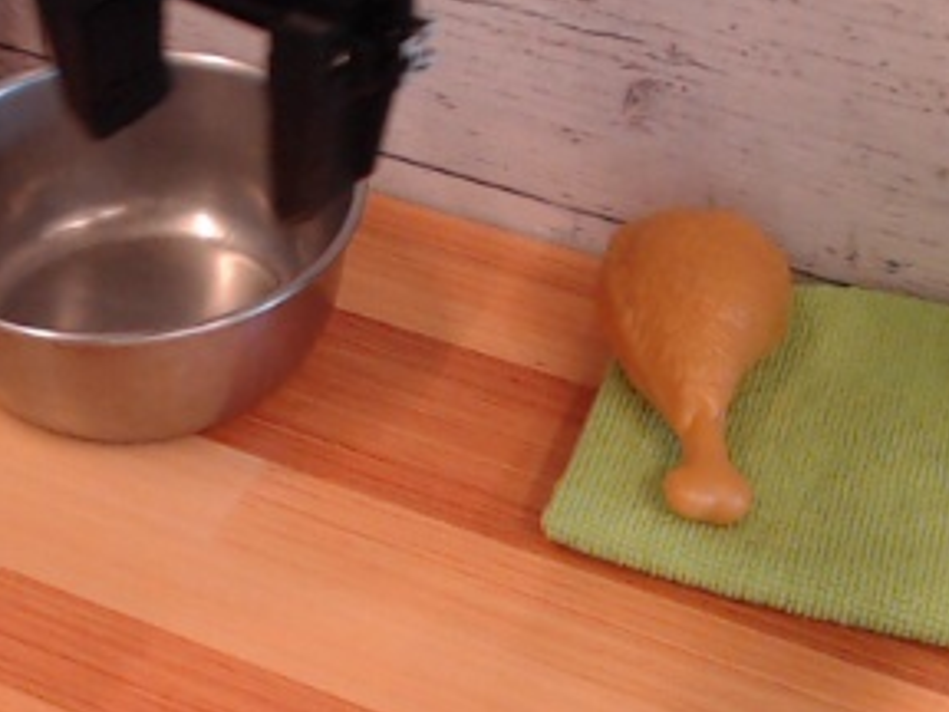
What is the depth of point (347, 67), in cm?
38.3
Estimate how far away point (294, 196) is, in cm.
40.6
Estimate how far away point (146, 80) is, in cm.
44.4
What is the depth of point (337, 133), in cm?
40.9
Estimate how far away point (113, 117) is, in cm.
44.1
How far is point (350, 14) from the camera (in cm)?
37.6
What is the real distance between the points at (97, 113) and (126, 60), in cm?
1.3
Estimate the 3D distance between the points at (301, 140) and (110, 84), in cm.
6.1
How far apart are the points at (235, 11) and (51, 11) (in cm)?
4.5
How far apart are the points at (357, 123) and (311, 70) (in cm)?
3.5
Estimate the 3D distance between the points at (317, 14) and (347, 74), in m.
0.014
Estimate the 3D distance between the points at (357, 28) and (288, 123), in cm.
2.4
